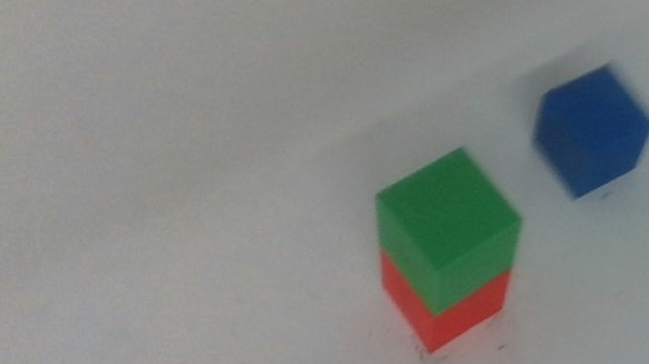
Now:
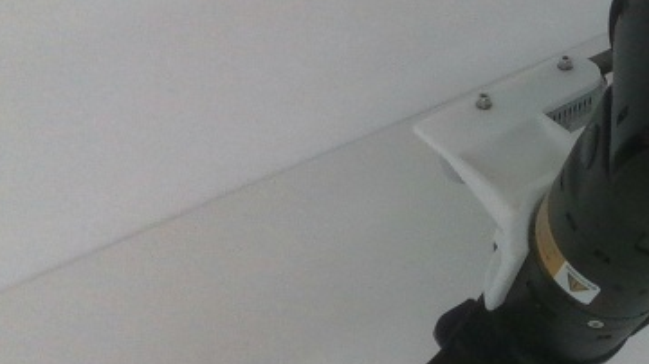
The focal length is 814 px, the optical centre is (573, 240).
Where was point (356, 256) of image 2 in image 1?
[260, 33]
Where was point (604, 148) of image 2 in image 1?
moved
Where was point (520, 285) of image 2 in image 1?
moved
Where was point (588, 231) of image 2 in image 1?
moved
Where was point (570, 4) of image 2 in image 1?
out of view
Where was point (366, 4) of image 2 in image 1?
out of view
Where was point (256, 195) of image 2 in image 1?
out of view
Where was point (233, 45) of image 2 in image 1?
out of view
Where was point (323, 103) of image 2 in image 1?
out of view
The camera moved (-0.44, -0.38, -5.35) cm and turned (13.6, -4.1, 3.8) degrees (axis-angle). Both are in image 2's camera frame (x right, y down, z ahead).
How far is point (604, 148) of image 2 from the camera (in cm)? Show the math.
Match in image 1: it moved, so can't triangulate
Depth ≈ 22.2 cm
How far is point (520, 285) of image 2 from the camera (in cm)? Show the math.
Match in image 1: it moved, so can't triangulate
Depth ≈ 31.0 cm
